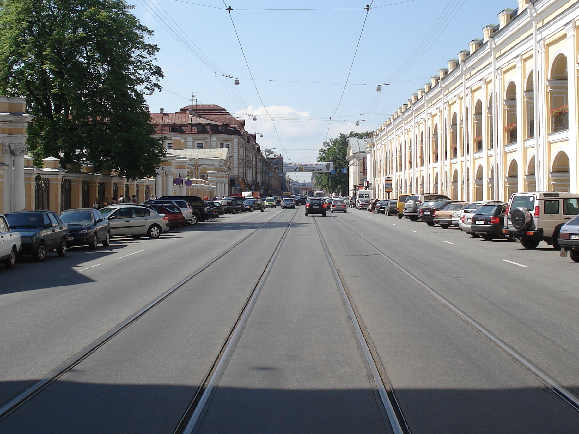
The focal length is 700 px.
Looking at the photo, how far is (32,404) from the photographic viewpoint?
6209 millimetres

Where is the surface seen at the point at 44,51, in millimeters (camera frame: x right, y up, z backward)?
(-12546, 8540, -35922)

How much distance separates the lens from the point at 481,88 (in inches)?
1749

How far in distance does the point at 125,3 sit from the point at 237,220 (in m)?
18.8

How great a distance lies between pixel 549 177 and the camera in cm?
3261

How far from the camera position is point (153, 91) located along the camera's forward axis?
41.3 meters

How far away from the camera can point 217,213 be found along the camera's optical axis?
59.1 m

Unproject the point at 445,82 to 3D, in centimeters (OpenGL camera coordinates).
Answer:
(1211, 1042, -5320)

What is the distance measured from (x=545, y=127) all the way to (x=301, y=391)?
29354mm

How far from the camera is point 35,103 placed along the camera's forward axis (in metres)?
38.4

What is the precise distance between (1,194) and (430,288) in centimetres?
2268

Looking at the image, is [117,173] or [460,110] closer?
[117,173]

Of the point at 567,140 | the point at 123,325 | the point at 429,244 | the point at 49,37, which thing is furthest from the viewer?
the point at 49,37

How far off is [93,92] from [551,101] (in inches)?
926

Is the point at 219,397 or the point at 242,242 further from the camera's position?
the point at 242,242

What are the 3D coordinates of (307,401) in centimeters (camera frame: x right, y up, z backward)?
(16, -157, -609)

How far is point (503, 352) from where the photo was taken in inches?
310

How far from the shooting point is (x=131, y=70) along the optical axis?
40.0 meters

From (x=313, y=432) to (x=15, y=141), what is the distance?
28.3 meters

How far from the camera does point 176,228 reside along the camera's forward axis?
139 feet

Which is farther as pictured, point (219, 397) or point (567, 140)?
point (567, 140)

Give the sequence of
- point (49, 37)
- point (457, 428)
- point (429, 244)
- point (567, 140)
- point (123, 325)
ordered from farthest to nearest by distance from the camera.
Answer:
point (49, 37) → point (567, 140) → point (429, 244) → point (123, 325) → point (457, 428)

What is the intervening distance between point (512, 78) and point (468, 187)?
1235 centimetres
